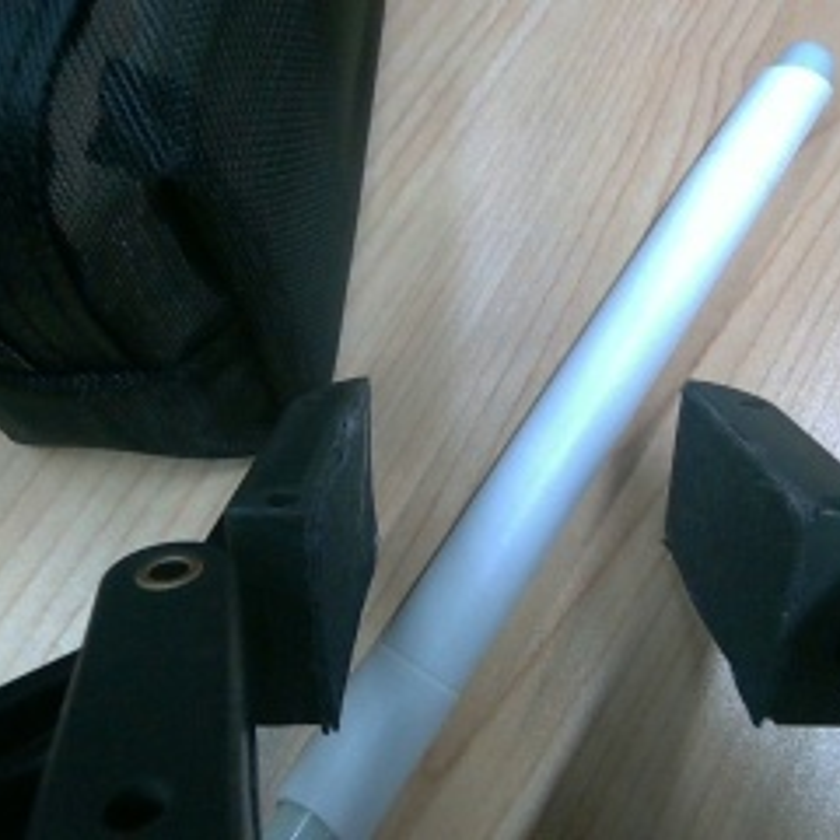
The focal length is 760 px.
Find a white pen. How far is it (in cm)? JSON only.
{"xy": [407, 684], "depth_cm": 10.2}
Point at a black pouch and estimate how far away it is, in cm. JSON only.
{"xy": [40, 183], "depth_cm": 6.8}
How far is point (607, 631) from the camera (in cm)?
10.7
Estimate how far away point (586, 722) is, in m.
0.103
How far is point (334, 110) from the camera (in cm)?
10.2
